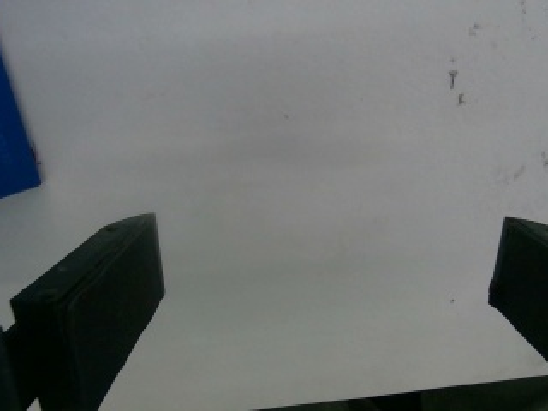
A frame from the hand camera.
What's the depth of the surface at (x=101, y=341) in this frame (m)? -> 0.067m
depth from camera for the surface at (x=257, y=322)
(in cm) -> 19.1cm
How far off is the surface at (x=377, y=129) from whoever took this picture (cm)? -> 16.5cm
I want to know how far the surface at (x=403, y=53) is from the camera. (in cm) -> 15.6cm
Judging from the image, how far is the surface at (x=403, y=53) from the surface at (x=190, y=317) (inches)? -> 6.3in
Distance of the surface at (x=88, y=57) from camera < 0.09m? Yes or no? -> no
